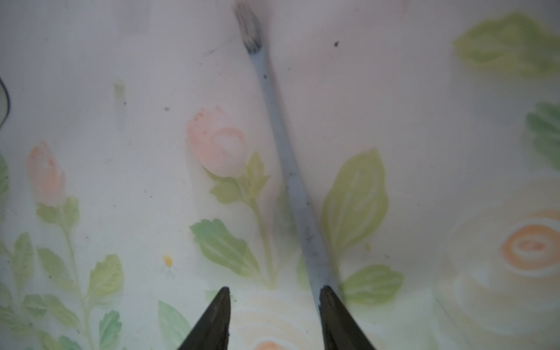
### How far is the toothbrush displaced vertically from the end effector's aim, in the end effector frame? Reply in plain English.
9 millimetres up relative to the gripper axis.

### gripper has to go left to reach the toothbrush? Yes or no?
No

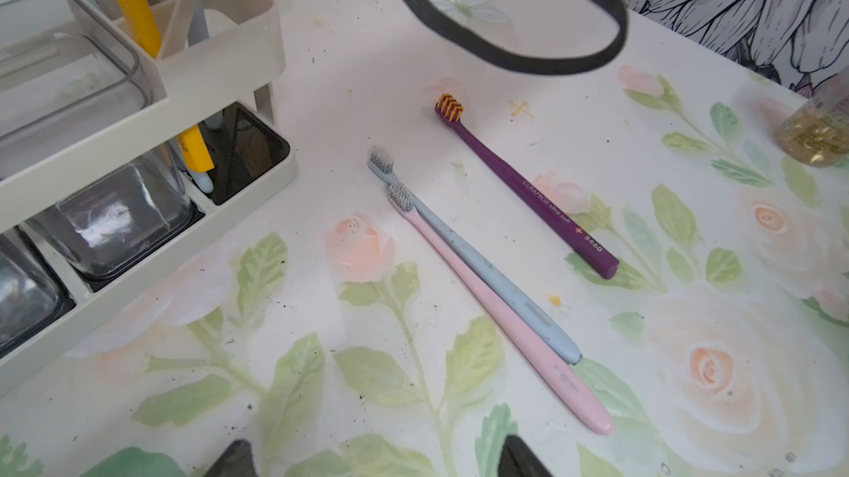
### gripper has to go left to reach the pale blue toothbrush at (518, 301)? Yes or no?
No

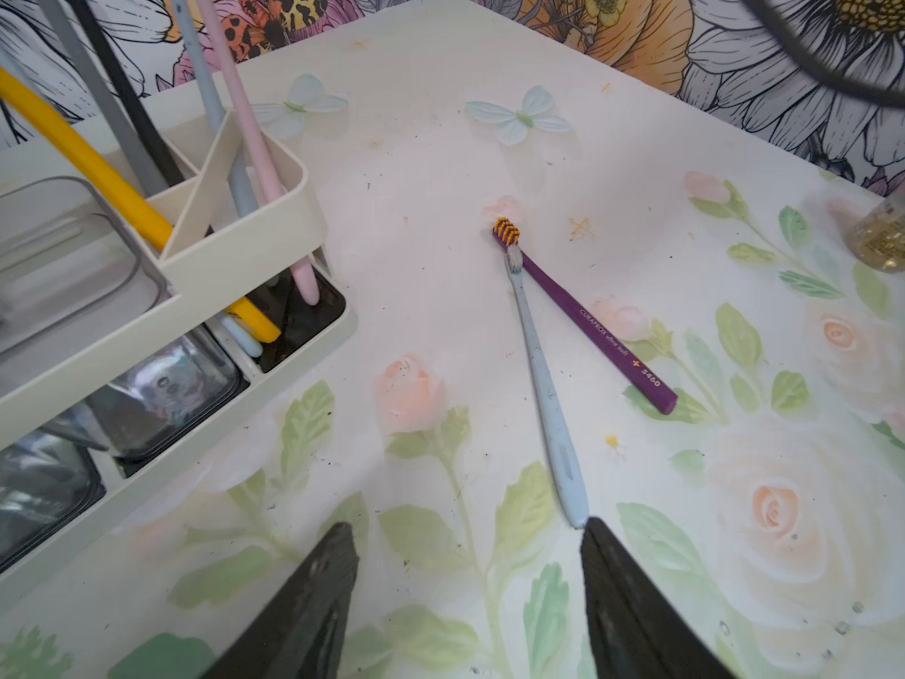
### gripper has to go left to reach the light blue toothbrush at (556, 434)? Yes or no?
No

